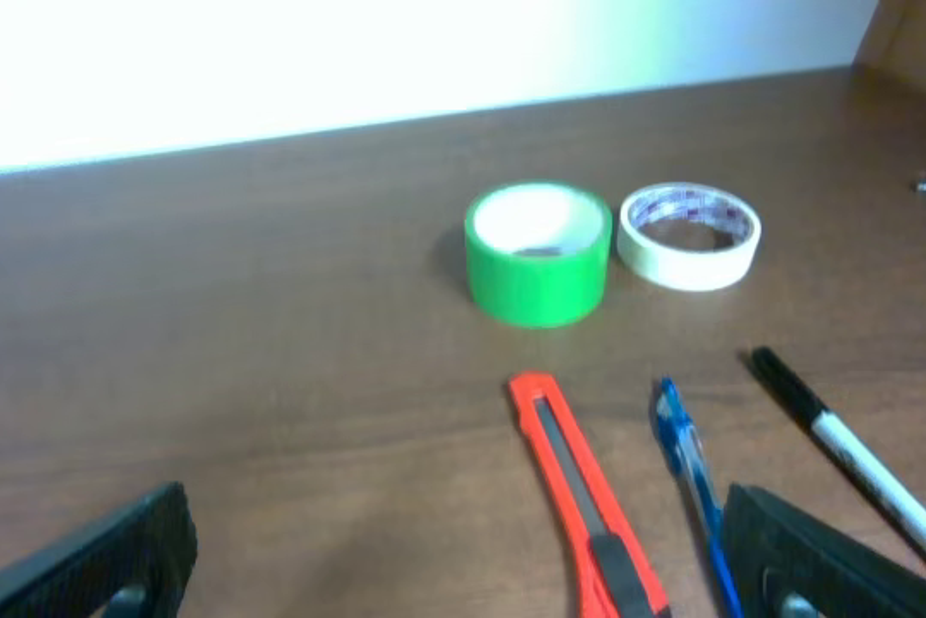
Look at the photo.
1. Of the two upright gridlines in a rule-of-thirds overlay, which one, left or right, is closer to the red box cutter?
Right
2. After mirroring the image left-to-right, on which side of the gripper, right or left, would the green tape roll sit?
Left
3. Suppose the picture is rotated 270 degrees counterclockwise. Is the red box cutter then in the bottom or top half?
Bottom
